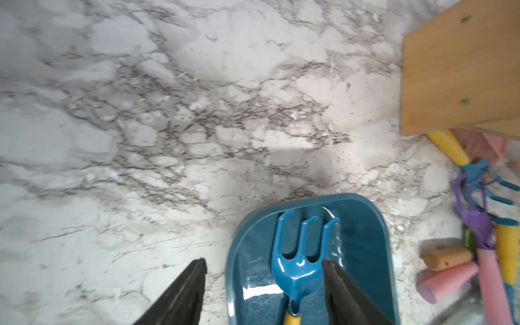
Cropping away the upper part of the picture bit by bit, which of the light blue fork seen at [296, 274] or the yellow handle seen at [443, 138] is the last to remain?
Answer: the light blue fork
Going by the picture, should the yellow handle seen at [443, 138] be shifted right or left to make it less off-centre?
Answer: left
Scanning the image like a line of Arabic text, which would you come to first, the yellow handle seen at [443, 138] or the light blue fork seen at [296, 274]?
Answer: the yellow handle
